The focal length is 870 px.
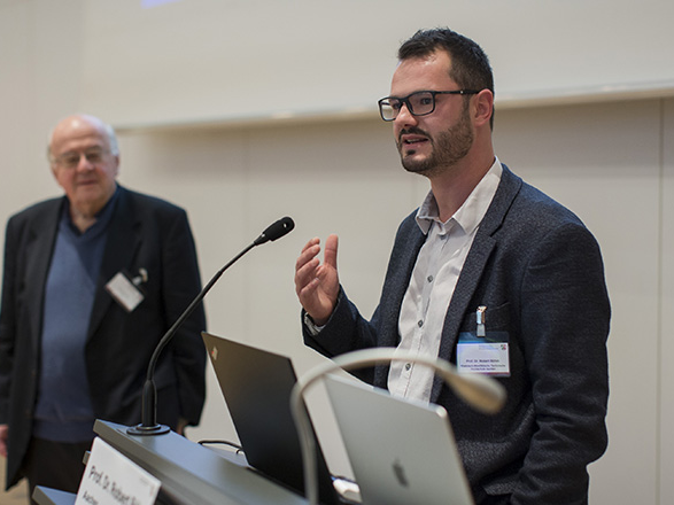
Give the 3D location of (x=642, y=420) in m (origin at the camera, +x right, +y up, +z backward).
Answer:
(1.02, -0.56, -2.90)

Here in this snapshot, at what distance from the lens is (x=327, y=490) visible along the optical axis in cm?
129

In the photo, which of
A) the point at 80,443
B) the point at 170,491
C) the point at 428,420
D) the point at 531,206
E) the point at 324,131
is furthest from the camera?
the point at 324,131

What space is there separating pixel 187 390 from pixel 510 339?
1.57 metres

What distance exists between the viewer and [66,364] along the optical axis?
2.86 meters

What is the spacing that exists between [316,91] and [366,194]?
1.61 ft

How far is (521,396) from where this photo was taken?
5.24 feet

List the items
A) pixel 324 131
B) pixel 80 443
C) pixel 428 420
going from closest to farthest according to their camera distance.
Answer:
pixel 428 420 → pixel 80 443 → pixel 324 131

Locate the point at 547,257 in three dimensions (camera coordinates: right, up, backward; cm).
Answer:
(37, -1, -154)

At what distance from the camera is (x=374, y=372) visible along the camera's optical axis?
6.19 ft

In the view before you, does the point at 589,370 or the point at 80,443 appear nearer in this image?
the point at 589,370

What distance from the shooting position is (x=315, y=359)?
4.02m

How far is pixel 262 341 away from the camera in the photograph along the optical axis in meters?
4.28

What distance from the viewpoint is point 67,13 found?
550 cm

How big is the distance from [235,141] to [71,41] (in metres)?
1.79

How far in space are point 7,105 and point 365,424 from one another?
5652 millimetres

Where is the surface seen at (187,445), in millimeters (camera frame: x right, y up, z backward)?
(-270, -349, -1567)

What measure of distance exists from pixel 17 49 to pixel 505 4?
407 cm

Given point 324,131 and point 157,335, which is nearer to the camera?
point 157,335

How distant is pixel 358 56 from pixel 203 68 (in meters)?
1.03

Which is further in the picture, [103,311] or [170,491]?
[103,311]

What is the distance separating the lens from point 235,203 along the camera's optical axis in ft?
14.4

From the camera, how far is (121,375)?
2.82 meters
